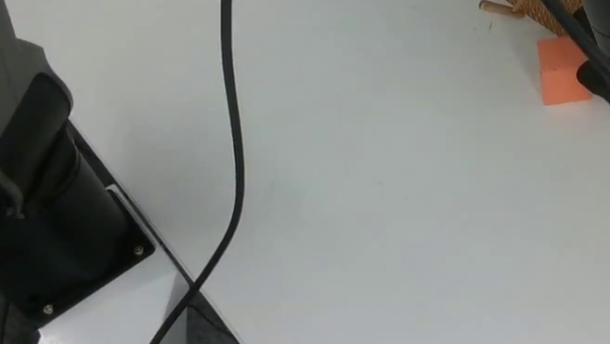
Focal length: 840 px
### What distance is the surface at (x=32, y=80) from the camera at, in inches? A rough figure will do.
22 inches

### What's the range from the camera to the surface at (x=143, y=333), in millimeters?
597 millimeters

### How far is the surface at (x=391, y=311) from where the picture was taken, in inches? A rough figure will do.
21 inches

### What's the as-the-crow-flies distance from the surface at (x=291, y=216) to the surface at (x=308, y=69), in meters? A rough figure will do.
0.16 meters

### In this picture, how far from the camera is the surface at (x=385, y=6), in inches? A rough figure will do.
30 inches

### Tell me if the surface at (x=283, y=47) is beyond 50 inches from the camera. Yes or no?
no

